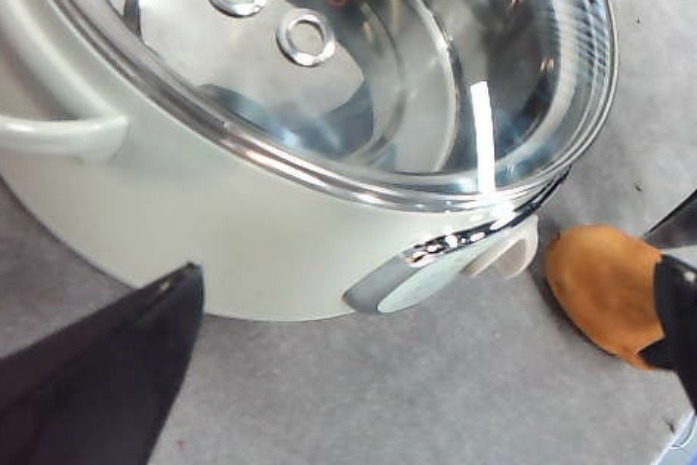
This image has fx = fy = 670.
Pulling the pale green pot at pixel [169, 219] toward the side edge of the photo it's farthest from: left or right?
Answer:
Right.
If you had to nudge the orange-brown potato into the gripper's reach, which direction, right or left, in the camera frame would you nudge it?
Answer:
Left.
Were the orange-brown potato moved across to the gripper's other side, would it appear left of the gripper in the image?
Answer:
Yes.
